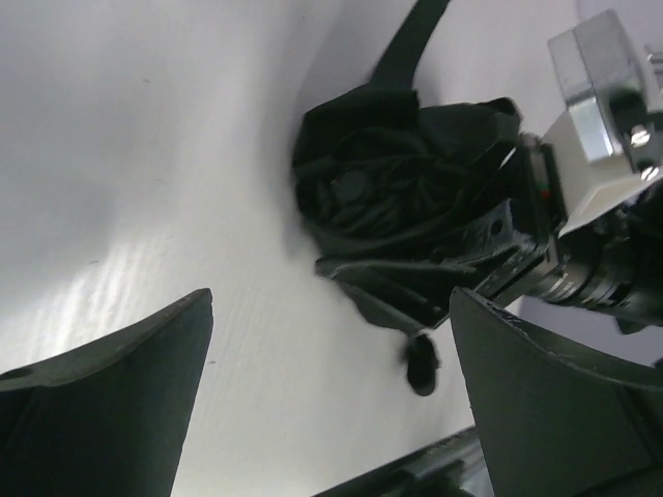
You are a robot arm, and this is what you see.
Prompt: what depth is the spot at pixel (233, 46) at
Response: 195 mm.

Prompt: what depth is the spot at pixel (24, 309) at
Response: 146 mm.

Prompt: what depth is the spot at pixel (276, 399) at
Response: 261 mm.

